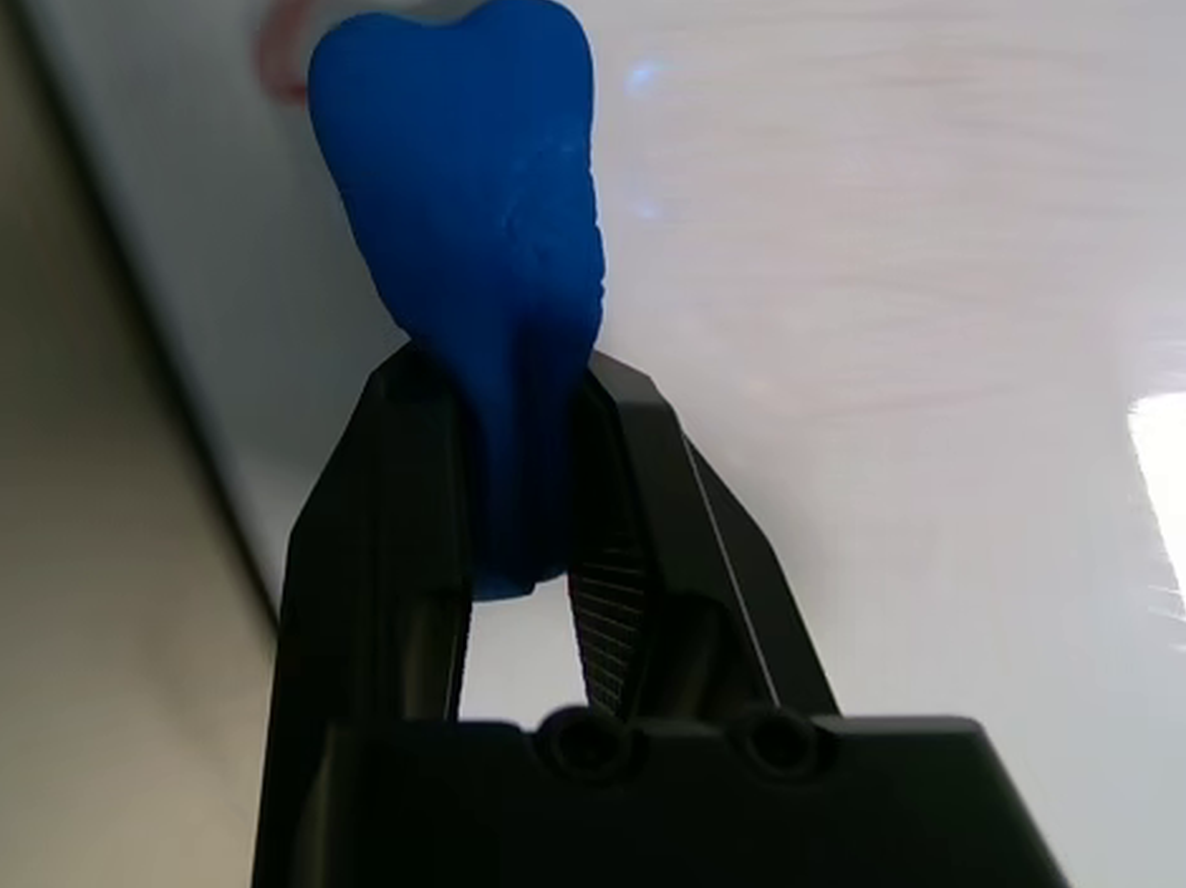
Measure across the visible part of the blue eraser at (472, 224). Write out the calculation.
Real size ≈ 6.8 cm
Opposite edges: (442, 26), (528, 592)
Size in the image = √((528 - 442)² + (592 - 26)²) = 572 px
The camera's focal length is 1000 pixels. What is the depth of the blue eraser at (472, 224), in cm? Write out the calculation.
Depth = focal length × real size / size in the image = 1000 × 6.8 / 572 = 11.9 cm
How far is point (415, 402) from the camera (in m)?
0.107
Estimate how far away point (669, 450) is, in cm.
10.7
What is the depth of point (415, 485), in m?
0.095
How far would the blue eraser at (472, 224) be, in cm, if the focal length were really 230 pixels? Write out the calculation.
Depth = focal length × real size / size in the image = 230 × 6.8 / 572 = 2.7 cm
